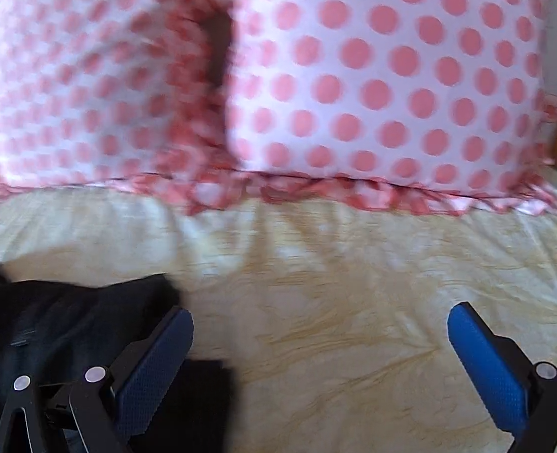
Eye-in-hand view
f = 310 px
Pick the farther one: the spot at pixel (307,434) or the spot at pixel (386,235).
spot at pixel (386,235)
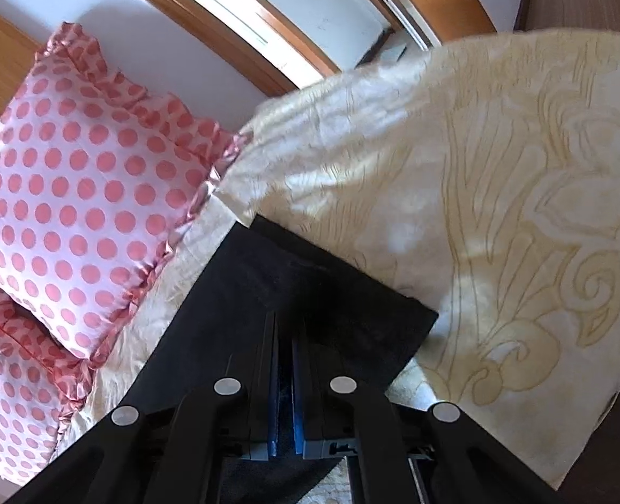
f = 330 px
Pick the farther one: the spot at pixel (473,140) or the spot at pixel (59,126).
spot at pixel (59,126)
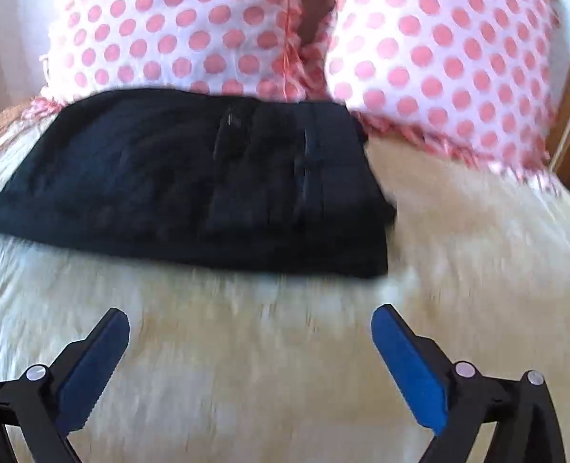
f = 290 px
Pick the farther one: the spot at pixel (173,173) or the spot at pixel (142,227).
spot at pixel (173,173)
